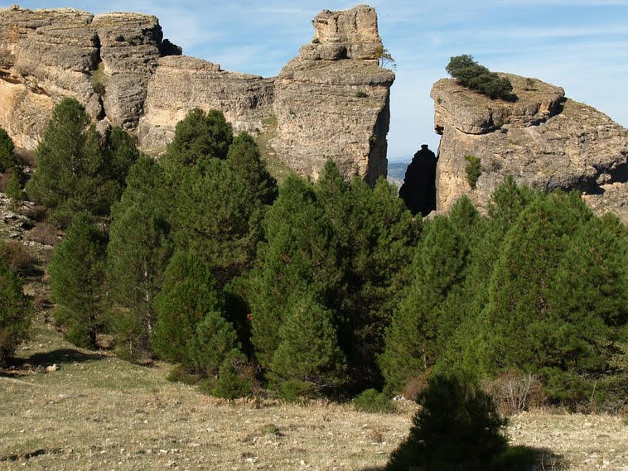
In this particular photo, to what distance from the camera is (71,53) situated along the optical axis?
57.3m

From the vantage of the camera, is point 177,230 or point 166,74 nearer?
point 177,230

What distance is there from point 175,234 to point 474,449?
77.4ft

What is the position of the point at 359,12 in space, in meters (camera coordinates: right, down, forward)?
(3.55, -17.27, 57.09)

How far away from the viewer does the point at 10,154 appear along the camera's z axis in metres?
50.9

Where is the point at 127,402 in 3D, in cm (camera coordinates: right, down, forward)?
(-561, 502, 2199)

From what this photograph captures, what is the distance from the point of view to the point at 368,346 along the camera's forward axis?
29.9 m

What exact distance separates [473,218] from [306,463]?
18.6 metres

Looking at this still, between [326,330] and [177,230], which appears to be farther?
[177,230]

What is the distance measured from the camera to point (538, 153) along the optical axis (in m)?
51.0

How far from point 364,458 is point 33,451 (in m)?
6.66

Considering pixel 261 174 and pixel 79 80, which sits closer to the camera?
pixel 261 174

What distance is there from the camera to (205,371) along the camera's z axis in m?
26.0

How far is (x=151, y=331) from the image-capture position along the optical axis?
2989 centimetres

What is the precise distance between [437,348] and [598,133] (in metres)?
32.1

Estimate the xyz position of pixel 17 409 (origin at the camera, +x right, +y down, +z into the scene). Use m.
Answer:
(-8.29, 4.88, 20.34)

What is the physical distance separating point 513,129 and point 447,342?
1226 inches

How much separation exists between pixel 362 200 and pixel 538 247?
10677mm

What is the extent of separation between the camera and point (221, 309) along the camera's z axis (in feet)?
91.9

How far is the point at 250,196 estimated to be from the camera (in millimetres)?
36253

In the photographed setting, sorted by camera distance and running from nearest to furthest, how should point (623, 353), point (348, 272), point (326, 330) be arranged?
point (623, 353) < point (326, 330) < point (348, 272)

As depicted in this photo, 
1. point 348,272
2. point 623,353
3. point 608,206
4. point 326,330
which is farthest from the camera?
point 608,206

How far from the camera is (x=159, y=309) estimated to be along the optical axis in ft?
92.2
